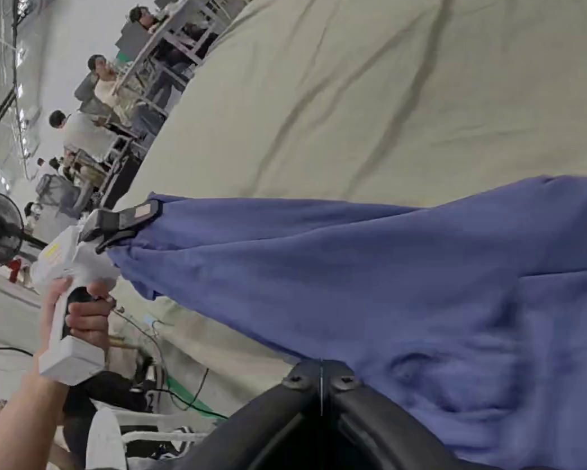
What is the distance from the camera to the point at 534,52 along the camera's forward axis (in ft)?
0.747

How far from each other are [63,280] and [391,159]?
1.369ft

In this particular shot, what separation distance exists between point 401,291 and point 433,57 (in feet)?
0.947

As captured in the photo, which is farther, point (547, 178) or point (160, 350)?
point (160, 350)

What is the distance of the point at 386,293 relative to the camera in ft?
0.748

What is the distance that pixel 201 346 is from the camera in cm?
39.7

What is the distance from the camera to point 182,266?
31.4cm

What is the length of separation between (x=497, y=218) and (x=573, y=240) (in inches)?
2.23

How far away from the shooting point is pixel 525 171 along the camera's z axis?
0.206m

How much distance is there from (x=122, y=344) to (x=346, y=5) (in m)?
1.930

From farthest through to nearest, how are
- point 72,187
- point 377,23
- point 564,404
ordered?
1. point 72,187
2. point 377,23
3. point 564,404

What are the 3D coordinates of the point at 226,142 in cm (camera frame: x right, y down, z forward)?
(-13.5, -18.3, 61.2)

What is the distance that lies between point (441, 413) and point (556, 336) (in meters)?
0.088

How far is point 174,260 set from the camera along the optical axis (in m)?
0.321

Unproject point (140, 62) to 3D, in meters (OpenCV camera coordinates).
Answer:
(-1.006, -1.098, 1.729)

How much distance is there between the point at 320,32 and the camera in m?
0.560

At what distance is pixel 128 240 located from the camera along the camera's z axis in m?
0.373

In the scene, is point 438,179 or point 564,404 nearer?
point 564,404

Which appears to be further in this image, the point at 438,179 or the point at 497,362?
the point at 438,179

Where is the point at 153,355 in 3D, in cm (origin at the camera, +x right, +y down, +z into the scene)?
(-71.5, 60.6, 145.6)

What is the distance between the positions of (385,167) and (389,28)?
0.894 ft

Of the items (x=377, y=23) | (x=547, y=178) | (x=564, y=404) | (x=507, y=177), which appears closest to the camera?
(x=564, y=404)

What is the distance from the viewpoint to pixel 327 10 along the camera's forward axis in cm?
59.5
